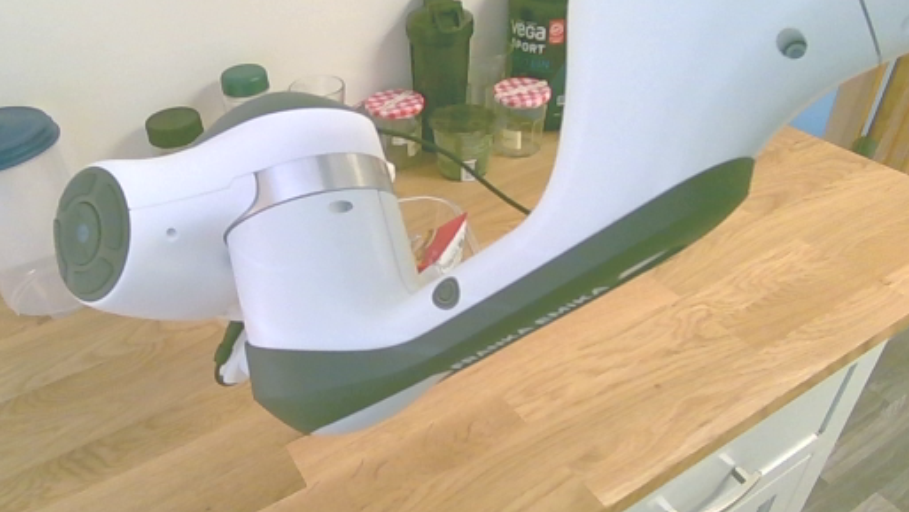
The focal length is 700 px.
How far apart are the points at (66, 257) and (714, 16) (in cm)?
31.8
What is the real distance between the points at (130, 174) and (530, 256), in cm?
20.3
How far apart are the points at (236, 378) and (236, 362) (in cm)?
2.1
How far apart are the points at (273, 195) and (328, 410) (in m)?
0.108
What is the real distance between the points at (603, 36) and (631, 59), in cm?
1.3
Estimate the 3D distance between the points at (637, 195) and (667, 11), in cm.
6.2
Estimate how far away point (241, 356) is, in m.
0.519
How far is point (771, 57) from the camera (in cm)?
22.1
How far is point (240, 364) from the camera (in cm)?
52.1
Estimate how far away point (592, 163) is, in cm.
25.2
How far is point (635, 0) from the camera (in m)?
0.231
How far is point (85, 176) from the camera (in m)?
0.363
